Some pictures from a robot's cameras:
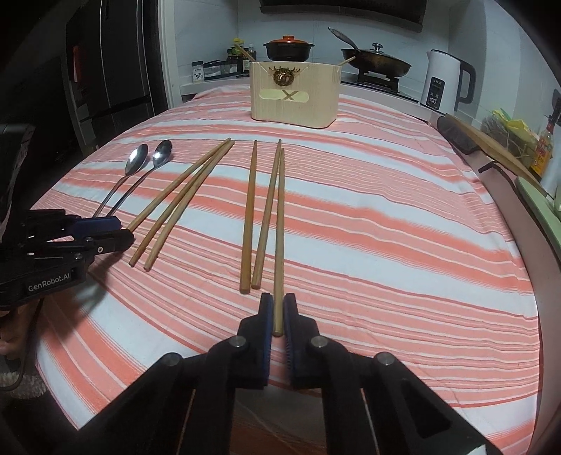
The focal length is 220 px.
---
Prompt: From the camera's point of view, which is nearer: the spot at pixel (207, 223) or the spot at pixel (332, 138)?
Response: The spot at pixel (207, 223) sits closer.

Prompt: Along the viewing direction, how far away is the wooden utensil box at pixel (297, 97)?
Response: 12.5 inches from the camera.

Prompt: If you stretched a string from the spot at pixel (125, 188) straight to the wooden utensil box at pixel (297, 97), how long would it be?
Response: About 12.2 inches.

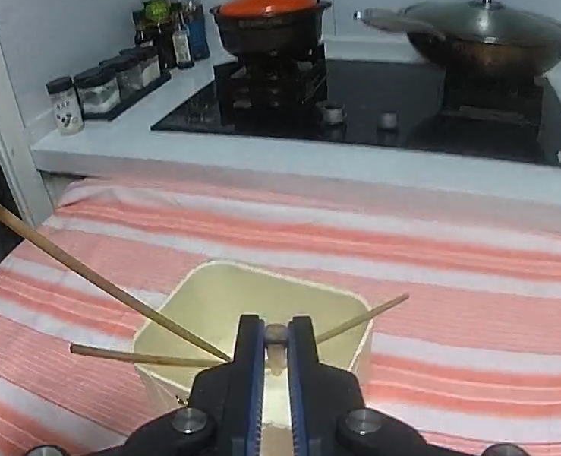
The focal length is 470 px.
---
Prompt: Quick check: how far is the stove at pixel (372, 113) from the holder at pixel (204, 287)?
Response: It's about 19.9 inches.

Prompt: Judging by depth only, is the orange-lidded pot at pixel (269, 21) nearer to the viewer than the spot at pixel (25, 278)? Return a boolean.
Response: False

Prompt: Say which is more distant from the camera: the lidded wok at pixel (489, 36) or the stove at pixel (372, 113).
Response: My answer is the stove.

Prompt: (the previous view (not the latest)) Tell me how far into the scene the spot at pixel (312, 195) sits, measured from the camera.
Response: I'd estimate 8.0 inches.

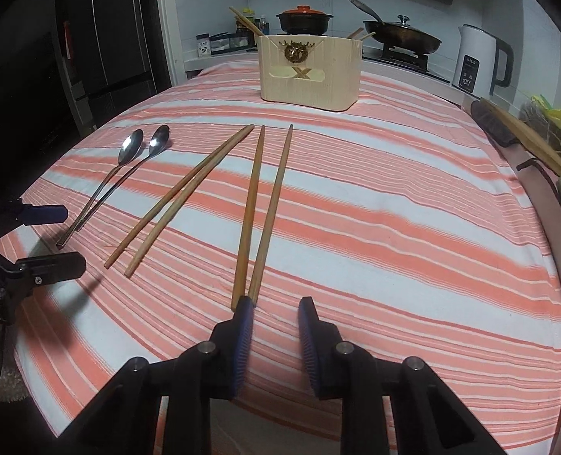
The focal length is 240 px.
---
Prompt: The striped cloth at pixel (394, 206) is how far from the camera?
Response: Depth: 7.1 inches.

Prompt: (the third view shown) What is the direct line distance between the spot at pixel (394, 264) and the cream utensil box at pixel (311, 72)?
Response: 12.2 inches or so.

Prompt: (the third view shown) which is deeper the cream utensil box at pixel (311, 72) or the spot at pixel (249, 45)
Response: Probably the spot at pixel (249, 45).

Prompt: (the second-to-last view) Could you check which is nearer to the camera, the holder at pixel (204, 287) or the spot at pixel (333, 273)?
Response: the holder at pixel (204, 287)

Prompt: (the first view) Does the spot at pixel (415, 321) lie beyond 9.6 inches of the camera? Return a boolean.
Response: False

